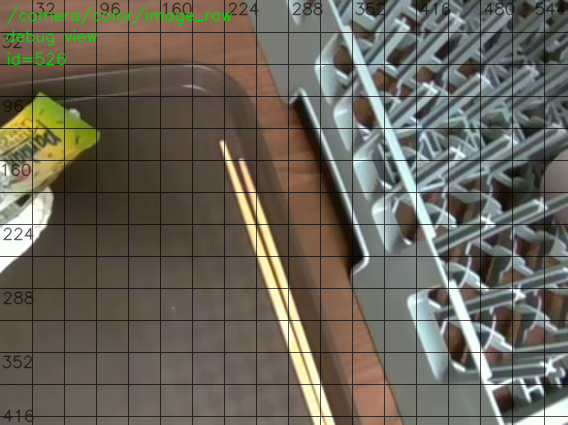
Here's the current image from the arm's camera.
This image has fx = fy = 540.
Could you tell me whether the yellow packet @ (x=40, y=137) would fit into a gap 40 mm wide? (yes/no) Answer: no
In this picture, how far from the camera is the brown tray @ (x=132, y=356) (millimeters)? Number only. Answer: 368
